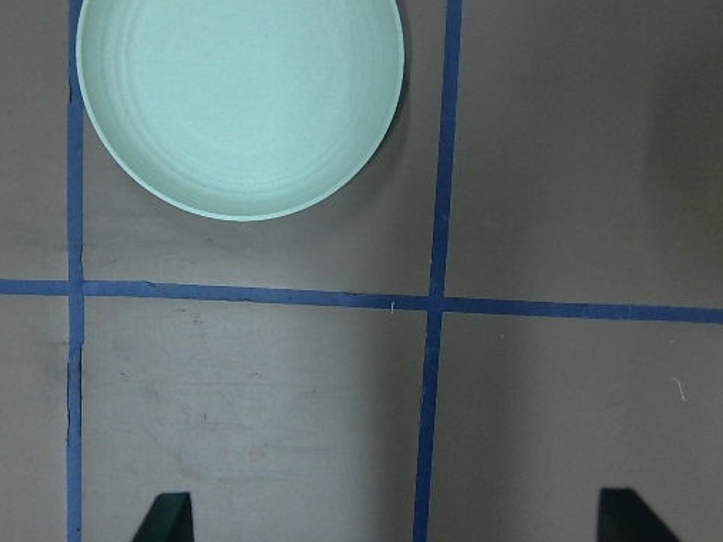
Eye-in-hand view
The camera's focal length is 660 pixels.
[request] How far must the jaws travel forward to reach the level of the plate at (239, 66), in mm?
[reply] Roughly 284 millimeters ahead of the tips.
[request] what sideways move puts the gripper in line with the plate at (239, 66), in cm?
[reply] It comes to 7.7 centimeters left.
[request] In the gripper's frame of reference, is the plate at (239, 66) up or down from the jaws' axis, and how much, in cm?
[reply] The gripper should go 15.9 centimeters up.
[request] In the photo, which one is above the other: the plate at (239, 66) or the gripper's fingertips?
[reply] The plate at (239, 66) appears above the gripper's fingertips in the photo.
